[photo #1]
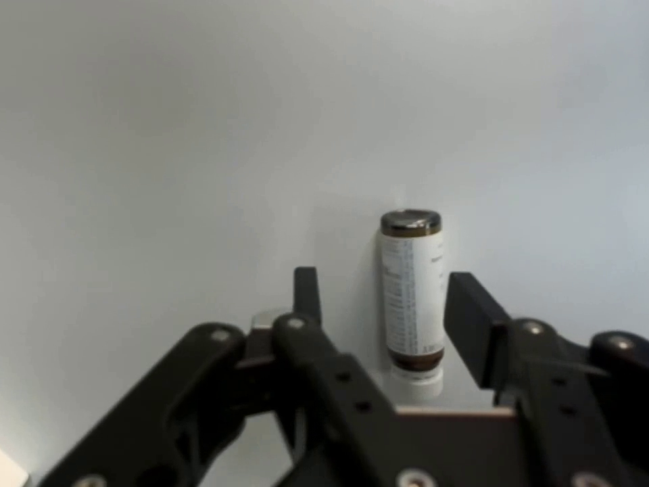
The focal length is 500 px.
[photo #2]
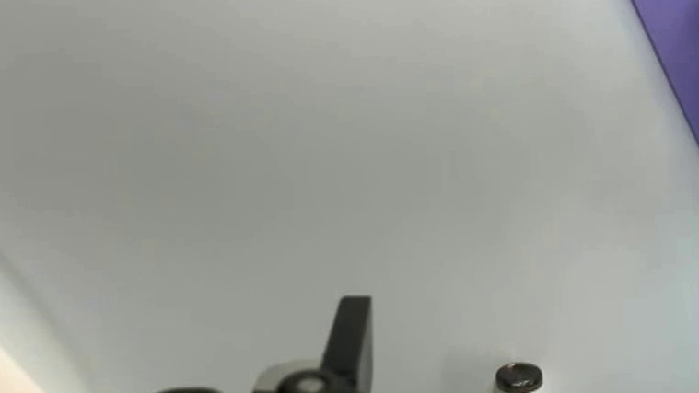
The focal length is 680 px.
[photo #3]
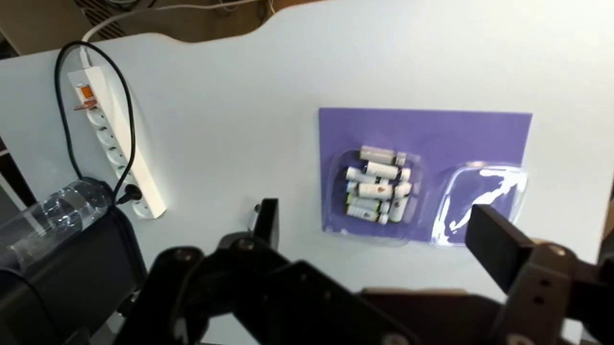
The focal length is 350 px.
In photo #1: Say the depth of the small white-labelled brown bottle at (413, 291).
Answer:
It's about 19.3 cm away.
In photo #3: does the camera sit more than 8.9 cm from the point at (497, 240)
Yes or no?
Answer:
yes
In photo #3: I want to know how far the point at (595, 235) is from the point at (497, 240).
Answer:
Around 61.6 cm, point to point.
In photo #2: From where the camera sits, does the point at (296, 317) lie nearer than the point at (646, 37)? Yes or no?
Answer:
no
